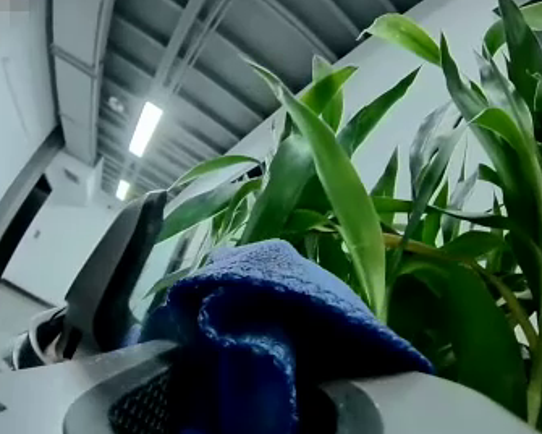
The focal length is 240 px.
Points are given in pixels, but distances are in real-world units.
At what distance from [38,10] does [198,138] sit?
2.535 m

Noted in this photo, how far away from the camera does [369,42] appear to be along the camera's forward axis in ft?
4.979

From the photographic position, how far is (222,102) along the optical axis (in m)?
2.511

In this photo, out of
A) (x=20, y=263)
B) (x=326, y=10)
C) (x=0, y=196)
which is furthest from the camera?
(x=20, y=263)

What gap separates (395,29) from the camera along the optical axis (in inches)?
10.84

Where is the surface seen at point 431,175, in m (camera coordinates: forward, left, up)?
(0.153, -0.108, 0.026)

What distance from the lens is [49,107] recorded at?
280.9cm

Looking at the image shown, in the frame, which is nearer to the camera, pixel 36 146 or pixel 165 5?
pixel 165 5

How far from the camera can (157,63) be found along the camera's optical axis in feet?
7.067

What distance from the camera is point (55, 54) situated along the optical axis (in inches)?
67.09

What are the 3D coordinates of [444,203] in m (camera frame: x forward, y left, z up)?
(0.265, -0.203, 0.014)

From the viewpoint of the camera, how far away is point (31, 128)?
2.614 m

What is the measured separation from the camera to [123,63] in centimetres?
217.7

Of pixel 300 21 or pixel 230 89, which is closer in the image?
pixel 300 21

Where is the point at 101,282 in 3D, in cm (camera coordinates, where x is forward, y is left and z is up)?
(10.7, 8.7, -3.6)

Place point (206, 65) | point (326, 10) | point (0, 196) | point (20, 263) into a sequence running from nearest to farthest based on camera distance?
1. point (326, 10)
2. point (206, 65)
3. point (0, 196)
4. point (20, 263)

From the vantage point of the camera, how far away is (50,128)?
10.562 feet

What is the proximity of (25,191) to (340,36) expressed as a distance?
510.2 cm

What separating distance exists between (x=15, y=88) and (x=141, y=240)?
12.497 ft

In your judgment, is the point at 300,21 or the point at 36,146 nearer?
the point at 300,21

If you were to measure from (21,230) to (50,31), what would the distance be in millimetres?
4536

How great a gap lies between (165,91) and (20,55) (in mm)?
1868

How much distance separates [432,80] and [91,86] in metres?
3.121
